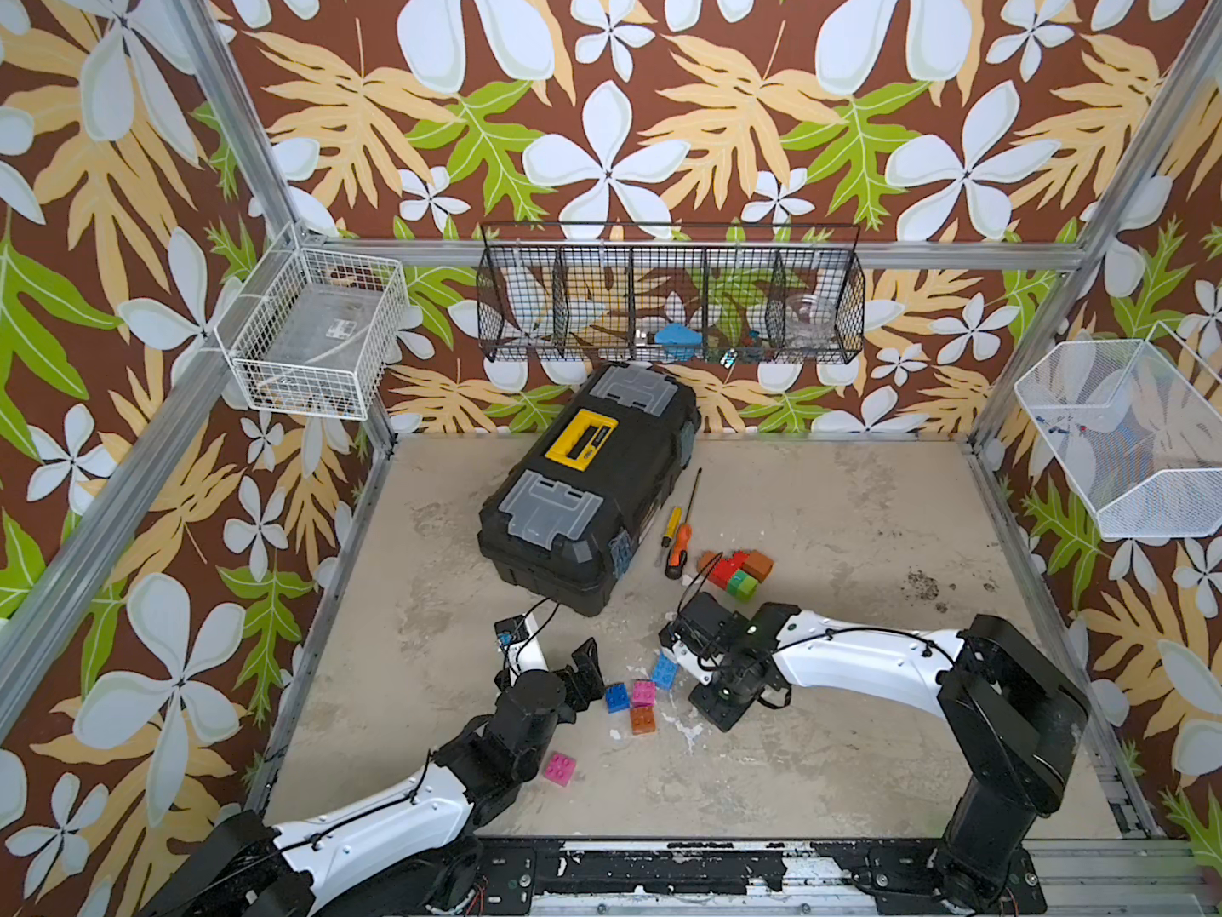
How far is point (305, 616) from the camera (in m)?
1.016
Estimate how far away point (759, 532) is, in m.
1.091
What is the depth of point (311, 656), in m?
0.995
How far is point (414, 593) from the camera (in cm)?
101.5
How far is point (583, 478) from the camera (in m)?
0.932
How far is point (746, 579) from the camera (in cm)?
99.8
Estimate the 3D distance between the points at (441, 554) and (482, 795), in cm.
52.6
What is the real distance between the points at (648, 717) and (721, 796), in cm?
13.9
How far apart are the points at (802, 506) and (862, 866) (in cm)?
56.9
